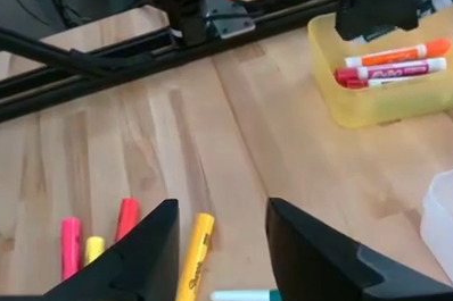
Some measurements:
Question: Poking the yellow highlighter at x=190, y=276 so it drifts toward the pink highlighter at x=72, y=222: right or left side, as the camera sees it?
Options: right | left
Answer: right

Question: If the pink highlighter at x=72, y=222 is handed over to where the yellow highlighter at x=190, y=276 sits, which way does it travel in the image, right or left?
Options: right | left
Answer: right

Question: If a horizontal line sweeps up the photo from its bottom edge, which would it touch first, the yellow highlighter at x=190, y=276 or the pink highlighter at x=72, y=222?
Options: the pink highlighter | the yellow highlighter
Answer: the yellow highlighter

